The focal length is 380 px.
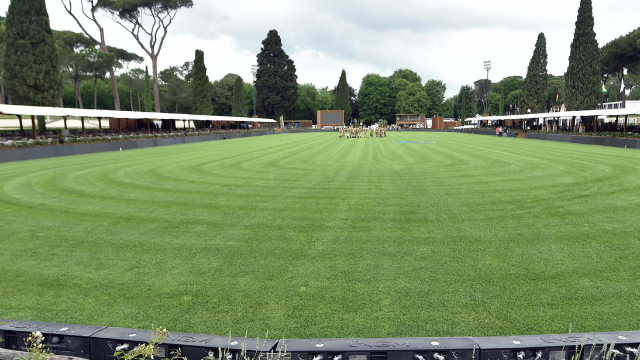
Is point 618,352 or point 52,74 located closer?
point 618,352

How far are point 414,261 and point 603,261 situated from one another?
243cm

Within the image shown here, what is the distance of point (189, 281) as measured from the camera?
4679mm

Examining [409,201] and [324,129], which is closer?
[409,201]

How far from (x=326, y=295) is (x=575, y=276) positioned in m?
2.96

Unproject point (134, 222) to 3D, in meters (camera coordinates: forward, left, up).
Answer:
(7.22, 3.26, -0.73)

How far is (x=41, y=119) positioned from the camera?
34.3 metres

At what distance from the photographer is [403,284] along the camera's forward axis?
170 inches

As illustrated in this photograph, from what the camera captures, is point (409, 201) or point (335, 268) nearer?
point (335, 268)

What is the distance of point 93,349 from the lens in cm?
273

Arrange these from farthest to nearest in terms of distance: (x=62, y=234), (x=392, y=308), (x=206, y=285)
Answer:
(x=62, y=234), (x=206, y=285), (x=392, y=308)

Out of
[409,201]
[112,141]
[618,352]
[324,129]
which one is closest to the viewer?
[618,352]

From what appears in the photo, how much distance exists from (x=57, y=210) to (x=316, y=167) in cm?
750

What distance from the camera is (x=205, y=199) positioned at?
8.80 meters

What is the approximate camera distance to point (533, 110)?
161ft

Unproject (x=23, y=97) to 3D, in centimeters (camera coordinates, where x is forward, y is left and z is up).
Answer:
(3245, 2312, 662)

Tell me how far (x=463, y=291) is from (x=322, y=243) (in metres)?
2.33

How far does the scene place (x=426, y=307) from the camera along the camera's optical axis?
3793 millimetres

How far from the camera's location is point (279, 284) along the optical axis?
4.49m

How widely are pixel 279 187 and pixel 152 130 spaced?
35.2 metres

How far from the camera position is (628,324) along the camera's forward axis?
10.6 ft

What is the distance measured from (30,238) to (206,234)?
8.74 feet

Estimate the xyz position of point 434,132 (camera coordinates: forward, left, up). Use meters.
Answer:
(52.74, -16.66, 6.84)
